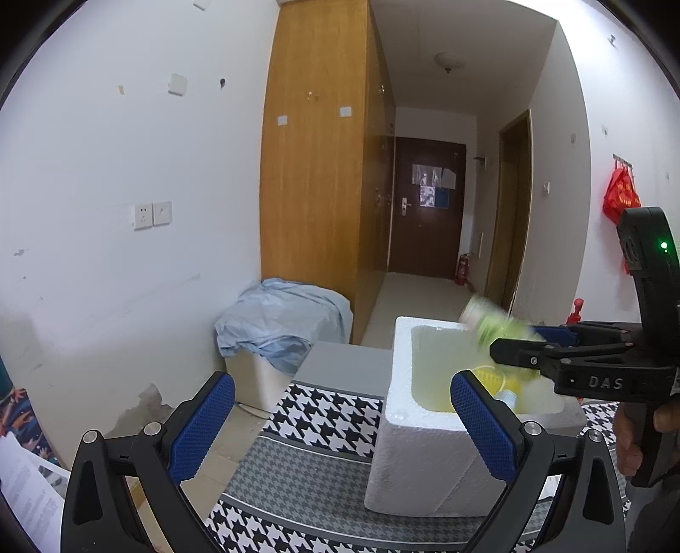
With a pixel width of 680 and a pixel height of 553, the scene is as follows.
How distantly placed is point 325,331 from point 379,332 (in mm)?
1037

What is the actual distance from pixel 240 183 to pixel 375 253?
4.241 ft

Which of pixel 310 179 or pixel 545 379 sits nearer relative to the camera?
pixel 545 379

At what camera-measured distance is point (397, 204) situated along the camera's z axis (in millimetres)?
3556

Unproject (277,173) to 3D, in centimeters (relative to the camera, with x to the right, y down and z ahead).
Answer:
(-36.1, -68.3, 131.8)

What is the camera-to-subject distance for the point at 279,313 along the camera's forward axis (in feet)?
4.011

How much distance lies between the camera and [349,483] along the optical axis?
0.248 m

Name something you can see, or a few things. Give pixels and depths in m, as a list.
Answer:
- cloth (315, 409): 0.369 m

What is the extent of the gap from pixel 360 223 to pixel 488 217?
2135 millimetres

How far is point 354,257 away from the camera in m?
1.385

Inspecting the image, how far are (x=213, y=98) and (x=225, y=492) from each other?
132.9cm

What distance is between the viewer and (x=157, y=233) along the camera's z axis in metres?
0.756

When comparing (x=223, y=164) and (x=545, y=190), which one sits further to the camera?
(x=545, y=190)

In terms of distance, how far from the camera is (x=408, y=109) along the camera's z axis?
302.7 cm

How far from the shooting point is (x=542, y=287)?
4.638 ft

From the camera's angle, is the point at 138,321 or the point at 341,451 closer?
the point at 341,451

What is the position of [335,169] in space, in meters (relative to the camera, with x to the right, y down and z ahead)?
(-0.033, -0.651, 1.246)

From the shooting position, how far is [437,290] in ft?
10.612
